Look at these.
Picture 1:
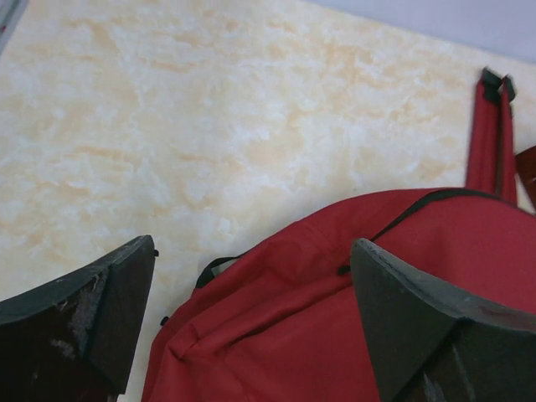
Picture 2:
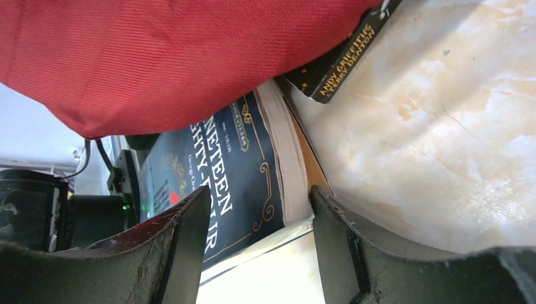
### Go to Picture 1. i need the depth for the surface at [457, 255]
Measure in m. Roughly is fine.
0.35 m

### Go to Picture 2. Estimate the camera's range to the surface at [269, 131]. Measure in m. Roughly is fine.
0.15 m

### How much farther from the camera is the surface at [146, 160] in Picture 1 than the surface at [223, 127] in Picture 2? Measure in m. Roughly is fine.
0.23 m

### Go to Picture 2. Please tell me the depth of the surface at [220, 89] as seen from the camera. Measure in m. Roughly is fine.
0.13 m

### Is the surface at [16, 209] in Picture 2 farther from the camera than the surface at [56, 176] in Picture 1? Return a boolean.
false

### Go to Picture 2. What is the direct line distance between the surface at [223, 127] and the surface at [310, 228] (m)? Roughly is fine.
0.09 m

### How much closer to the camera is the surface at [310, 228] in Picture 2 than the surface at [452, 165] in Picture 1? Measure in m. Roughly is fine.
0.36 m

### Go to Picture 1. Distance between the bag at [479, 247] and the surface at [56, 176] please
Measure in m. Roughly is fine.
0.44 m

